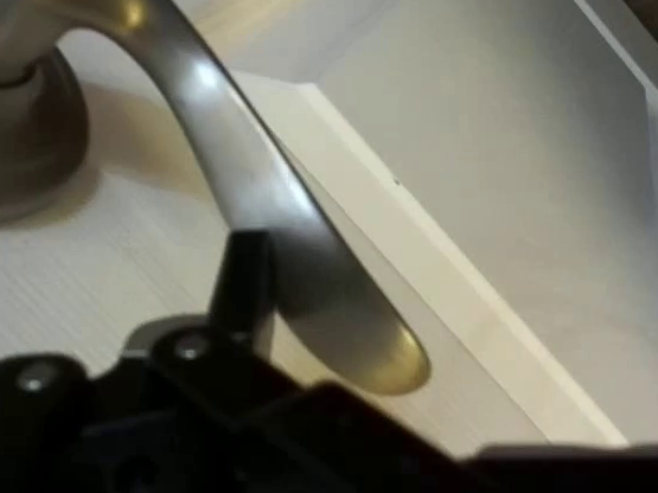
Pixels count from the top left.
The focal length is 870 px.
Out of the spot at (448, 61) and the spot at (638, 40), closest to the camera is the spot at (448, 61).
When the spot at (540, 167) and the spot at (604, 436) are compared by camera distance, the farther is the spot at (540, 167).
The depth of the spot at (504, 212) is 0.378 m.
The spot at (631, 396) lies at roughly 0.371 m from the camera.
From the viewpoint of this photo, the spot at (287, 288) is 0.171 m away.
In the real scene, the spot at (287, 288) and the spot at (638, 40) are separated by 0.866 m, point to point.
